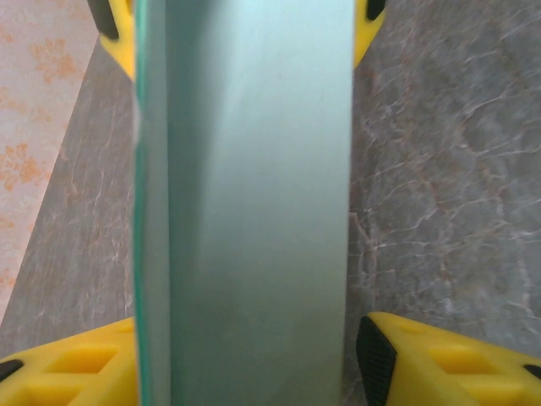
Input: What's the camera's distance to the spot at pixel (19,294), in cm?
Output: Estimated at 40.0 centimetres.
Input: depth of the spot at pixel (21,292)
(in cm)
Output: It's roughly 39.8 centimetres from the lens.
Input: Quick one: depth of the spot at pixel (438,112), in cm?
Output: 15.6 centimetres, roughly.
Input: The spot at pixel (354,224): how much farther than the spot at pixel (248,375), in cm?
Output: The gap is 10.1 centimetres.
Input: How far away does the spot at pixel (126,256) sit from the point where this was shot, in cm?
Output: 28.2 centimetres from the camera.
